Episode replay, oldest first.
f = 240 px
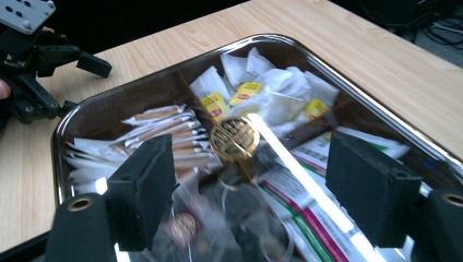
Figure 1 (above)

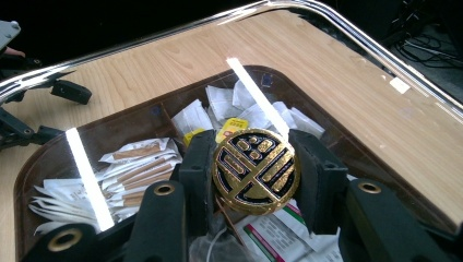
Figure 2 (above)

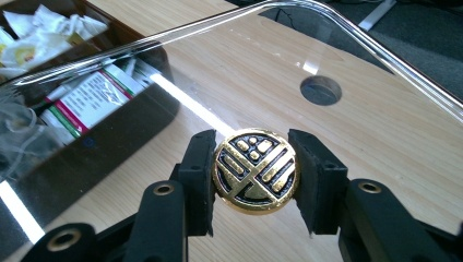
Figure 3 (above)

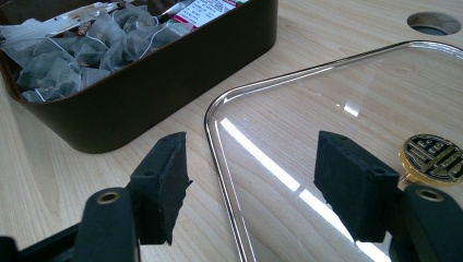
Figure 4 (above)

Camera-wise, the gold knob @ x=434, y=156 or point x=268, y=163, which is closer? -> The gold knob @ x=434, y=156 is in front.
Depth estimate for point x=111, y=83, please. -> I'd say 16.3 cm.
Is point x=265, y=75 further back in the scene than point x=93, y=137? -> Yes.
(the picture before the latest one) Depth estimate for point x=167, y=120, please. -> Around 25.6 cm.
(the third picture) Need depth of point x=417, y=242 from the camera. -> It's 4.8 cm away.
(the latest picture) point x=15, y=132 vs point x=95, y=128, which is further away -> I'd go with point x=15, y=132.
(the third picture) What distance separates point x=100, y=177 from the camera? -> Roughly 22.4 cm from the viewpoint.
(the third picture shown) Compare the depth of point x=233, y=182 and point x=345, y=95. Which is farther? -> The more distant is point x=345, y=95.
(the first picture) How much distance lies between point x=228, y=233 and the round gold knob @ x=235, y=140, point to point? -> They're about 5.8 cm apart.
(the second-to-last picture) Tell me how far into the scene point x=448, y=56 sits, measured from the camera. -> It's 125.3 cm away.
